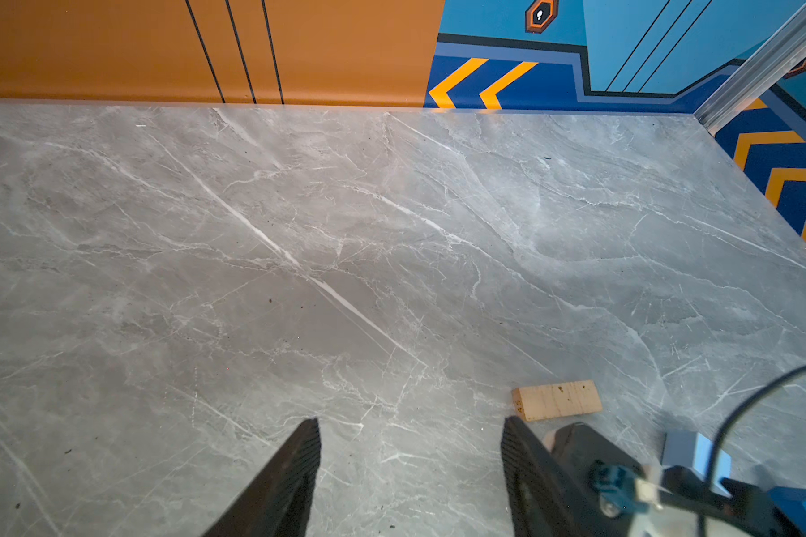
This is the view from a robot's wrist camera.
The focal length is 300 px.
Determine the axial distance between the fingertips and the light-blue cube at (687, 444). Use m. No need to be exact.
approximately 0.10 metres
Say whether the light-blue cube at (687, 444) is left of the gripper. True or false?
false
